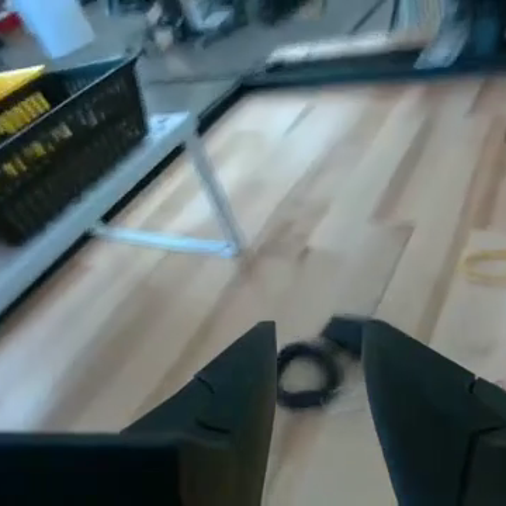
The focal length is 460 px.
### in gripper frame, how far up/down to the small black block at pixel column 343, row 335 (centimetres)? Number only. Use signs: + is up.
-10.1

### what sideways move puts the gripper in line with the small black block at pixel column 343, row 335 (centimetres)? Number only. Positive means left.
-3.2

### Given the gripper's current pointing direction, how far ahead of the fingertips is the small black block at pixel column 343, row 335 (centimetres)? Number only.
17.9

